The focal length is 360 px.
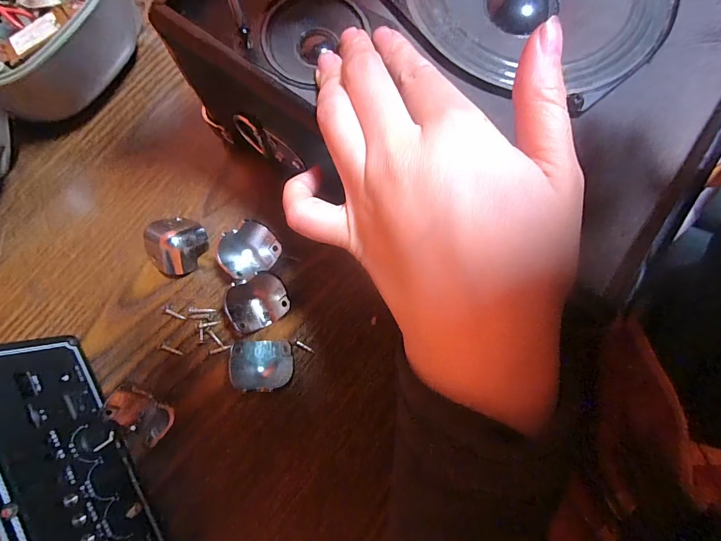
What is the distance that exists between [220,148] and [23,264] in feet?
0.470

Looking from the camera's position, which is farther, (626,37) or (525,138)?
(626,37)

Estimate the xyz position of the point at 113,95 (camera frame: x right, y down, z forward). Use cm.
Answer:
(-17.3, -12.3, 25.5)

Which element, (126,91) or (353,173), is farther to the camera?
(126,91)

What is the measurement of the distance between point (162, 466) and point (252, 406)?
0.199ft

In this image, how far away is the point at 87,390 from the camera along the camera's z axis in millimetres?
206

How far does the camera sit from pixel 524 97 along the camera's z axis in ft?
0.389

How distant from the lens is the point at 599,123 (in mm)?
161

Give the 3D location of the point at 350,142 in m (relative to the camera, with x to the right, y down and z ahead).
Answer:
(-0.004, -0.046, 0.130)

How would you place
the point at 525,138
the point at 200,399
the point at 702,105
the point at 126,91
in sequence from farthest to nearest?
the point at 126,91, the point at 200,399, the point at 702,105, the point at 525,138

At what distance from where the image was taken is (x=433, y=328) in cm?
12.5

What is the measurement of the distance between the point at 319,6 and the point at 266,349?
0.599ft

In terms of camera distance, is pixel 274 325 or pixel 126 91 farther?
pixel 126 91

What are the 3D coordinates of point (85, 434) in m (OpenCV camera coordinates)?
(-0.145, 0.086, 0.192)

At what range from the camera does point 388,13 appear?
169 millimetres

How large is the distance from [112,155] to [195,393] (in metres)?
0.169

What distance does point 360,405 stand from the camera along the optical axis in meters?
0.217

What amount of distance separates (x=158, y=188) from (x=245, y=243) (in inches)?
3.02

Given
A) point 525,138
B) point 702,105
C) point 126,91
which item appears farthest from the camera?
point 126,91

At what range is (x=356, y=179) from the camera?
0.433 ft

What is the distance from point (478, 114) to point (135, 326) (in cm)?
22.4

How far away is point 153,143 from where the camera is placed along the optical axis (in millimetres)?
249

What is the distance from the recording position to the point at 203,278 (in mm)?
233
